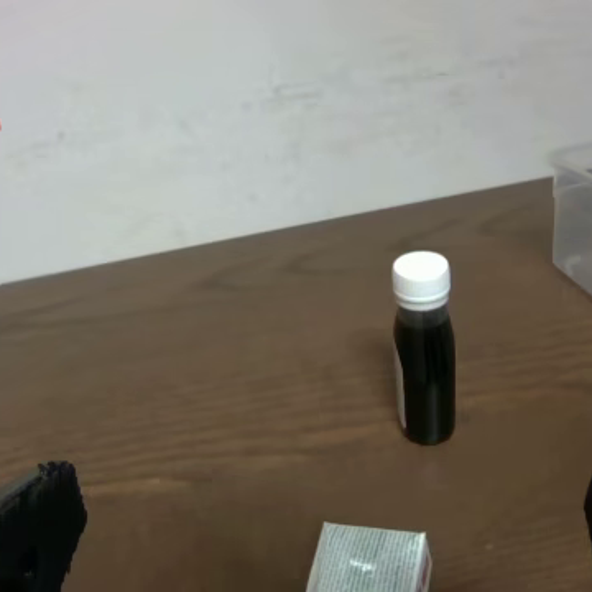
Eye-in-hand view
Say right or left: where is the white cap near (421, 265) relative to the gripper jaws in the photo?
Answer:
Right.
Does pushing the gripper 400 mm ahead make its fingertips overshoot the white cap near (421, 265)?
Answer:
Yes.
